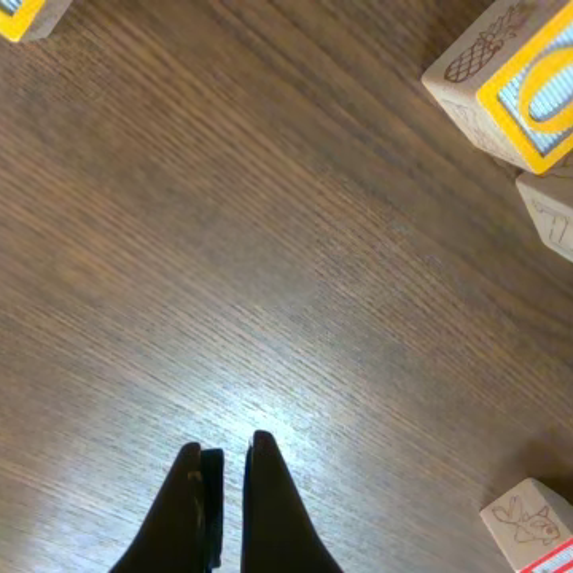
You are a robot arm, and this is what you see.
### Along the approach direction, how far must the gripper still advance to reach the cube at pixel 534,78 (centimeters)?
roughly 5.7 centimetres

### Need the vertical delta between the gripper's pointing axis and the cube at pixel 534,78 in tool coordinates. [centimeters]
up 6.3 centimetres

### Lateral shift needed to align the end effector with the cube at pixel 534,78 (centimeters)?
right 7.5 centimetres

